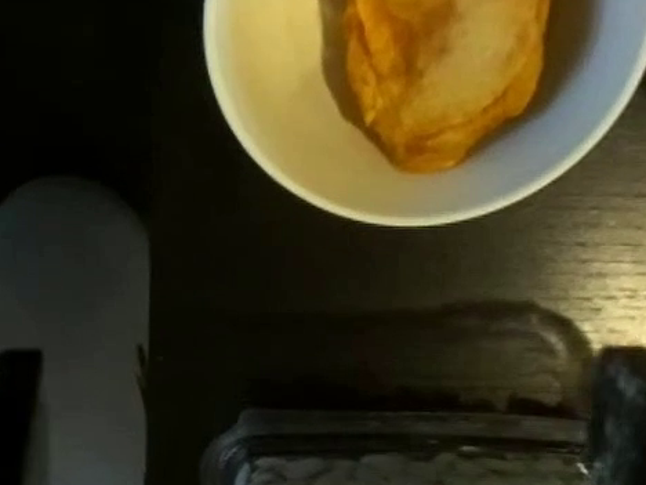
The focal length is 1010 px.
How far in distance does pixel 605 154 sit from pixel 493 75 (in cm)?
8.4

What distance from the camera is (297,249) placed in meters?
0.37

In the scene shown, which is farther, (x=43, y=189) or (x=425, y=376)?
(x=425, y=376)

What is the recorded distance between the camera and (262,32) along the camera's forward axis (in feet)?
0.98

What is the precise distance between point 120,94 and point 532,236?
15.2 cm

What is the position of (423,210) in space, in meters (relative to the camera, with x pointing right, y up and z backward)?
(0.027, 0.009, -0.296)

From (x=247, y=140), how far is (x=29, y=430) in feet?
0.54

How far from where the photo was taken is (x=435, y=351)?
0.40m

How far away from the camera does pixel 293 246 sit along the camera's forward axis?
1.225ft

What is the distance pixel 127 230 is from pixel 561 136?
14.4cm

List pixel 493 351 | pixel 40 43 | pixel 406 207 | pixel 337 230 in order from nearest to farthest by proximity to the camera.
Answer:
1. pixel 406 207
2. pixel 40 43
3. pixel 337 230
4. pixel 493 351

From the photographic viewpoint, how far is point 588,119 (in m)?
0.30

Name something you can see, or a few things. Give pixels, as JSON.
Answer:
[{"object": "tapered grey-blue plastic tumbler", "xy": [37, 297]}]

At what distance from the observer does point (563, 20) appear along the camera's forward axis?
30.3 centimetres

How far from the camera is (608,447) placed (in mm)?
165

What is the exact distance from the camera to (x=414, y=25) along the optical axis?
297 mm

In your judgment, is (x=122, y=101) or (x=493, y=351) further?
(x=493, y=351)

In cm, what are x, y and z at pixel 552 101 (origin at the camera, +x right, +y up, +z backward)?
(6.3, 4.0, -30.7)
